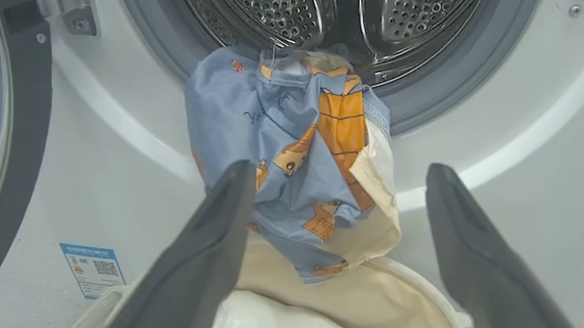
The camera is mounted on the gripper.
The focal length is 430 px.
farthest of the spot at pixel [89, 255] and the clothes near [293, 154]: spot at pixel [89, 255]
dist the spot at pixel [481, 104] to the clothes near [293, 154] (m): 0.17
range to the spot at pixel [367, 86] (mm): 380
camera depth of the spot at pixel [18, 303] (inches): 26
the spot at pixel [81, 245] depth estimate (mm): 534
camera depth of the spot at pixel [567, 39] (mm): 307
